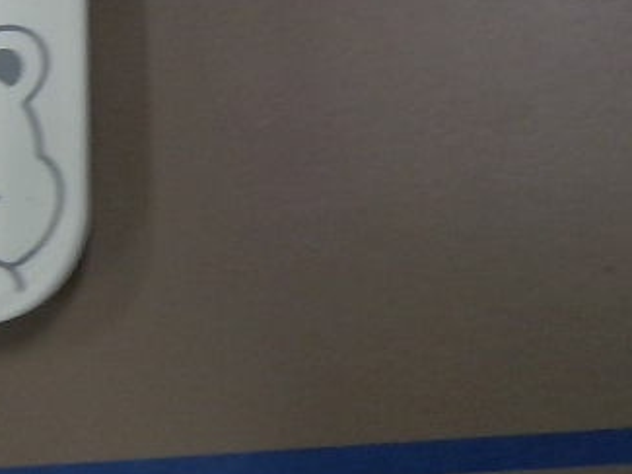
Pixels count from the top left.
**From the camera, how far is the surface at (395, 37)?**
31.0 centimetres

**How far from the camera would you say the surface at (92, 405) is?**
30.1 centimetres

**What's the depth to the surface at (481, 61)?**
30.5 centimetres

